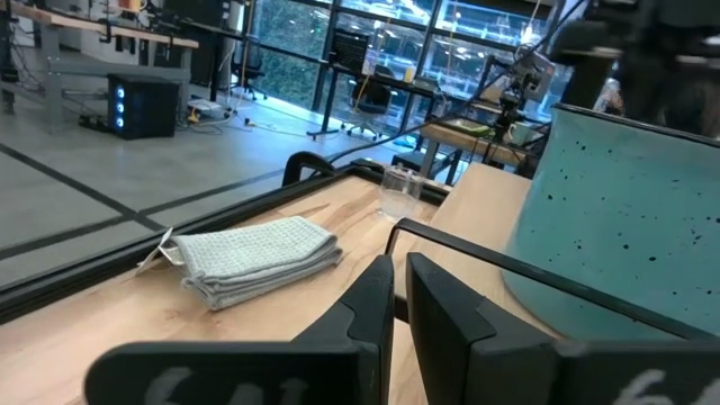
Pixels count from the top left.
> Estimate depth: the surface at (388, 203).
723 mm
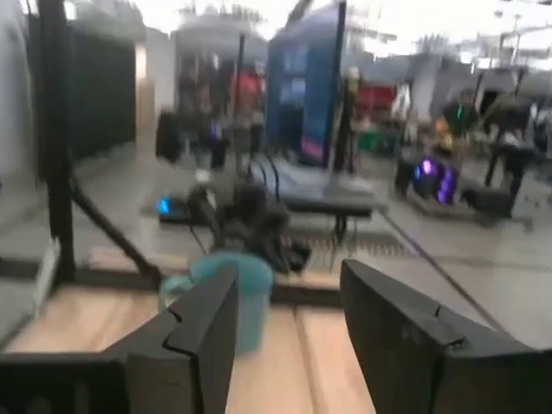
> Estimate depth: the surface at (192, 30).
4016 mm
